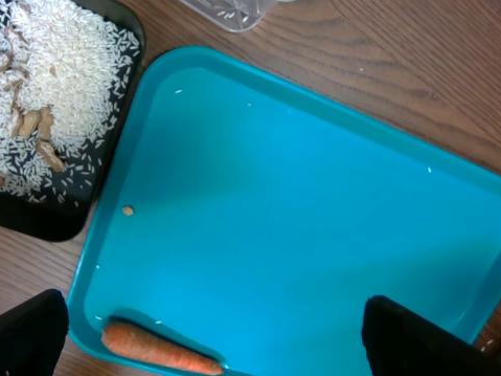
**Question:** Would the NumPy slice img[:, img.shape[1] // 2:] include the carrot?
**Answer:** no

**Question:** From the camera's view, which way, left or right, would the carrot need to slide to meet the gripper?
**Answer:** right

